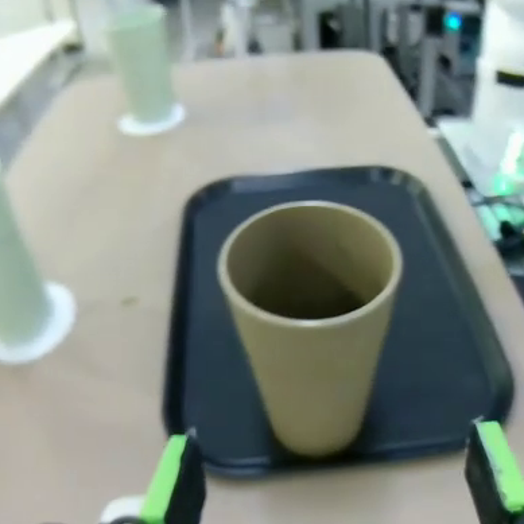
The tan cup at pixel (309, 270) is placed, relative to the black tray at pixel (443, 377), to the left in this shot.
Looking at the image, the tan cup at pixel (309, 270) is positioned relative to the black tray at pixel (443, 377) in this vertical direction: up.
